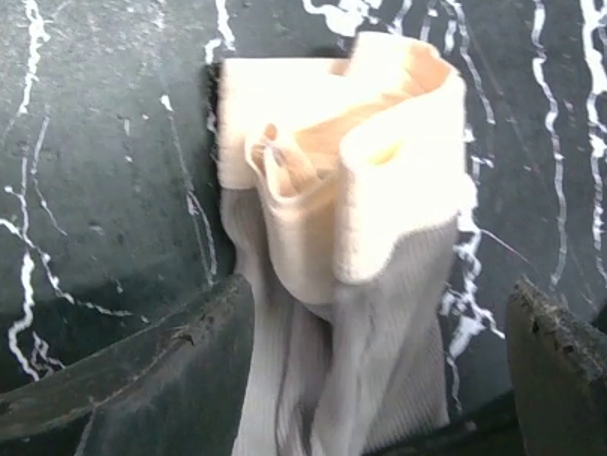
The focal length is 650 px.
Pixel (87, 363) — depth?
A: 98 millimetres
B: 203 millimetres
A: 98 millimetres

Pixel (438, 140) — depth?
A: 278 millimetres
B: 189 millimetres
B: 189 millimetres

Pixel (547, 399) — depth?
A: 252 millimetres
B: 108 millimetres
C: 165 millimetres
B: 108 millimetres

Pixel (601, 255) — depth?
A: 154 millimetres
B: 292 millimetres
B: 292 millimetres

